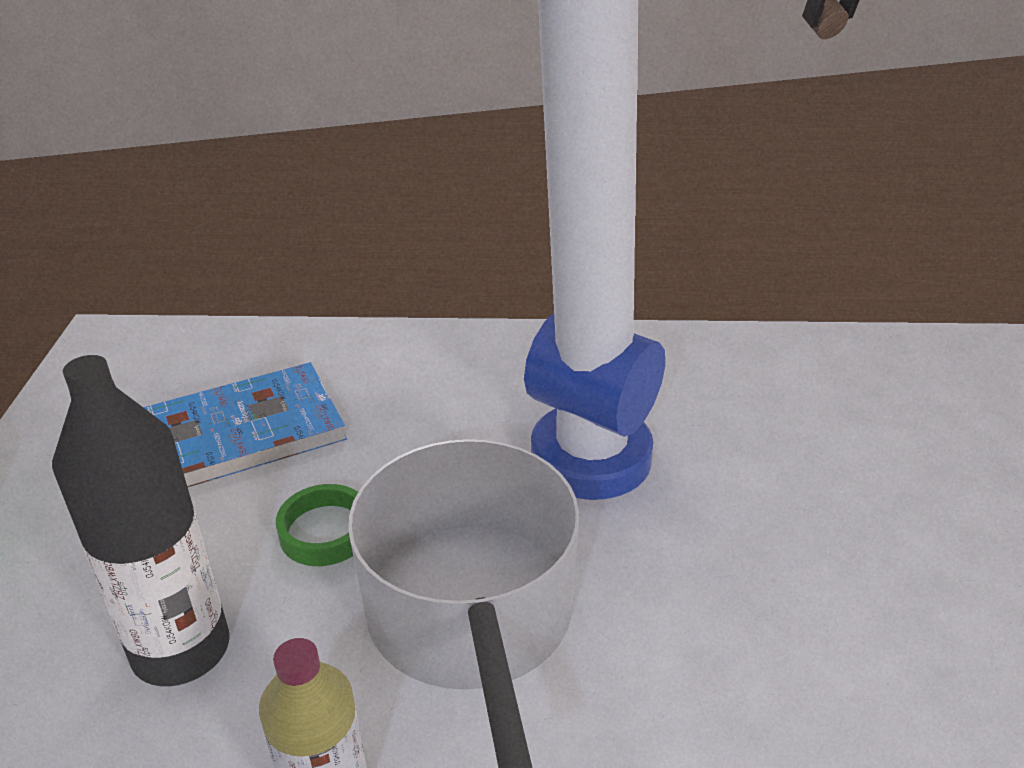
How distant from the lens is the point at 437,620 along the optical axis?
2.584 ft

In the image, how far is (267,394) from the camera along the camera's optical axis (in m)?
1.147

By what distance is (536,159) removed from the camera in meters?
3.488

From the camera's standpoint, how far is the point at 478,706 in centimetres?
83.0

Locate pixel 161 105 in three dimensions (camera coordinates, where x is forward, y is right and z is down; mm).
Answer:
(3559, -1273, -1012)

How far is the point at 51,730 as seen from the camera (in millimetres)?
817

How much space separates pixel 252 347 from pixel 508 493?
1.558ft

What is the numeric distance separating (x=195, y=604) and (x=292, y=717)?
19.0 centimetres

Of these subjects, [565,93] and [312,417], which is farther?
[312,417]

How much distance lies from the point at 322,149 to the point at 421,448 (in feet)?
9.447

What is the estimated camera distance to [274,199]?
10.703 ft

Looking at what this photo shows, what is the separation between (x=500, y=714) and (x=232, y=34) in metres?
3.314

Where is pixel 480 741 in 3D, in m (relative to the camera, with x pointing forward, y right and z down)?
(0.803, -0.026, 0.293)

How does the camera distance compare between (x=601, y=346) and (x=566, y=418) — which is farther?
(x=566, y=418)

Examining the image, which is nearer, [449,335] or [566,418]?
[566,418]

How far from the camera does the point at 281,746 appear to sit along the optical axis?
26.79 inches

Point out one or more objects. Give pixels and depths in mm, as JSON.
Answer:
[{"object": "bottle", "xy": [309, 712], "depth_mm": 672}]

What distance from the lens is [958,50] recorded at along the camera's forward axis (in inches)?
165.24
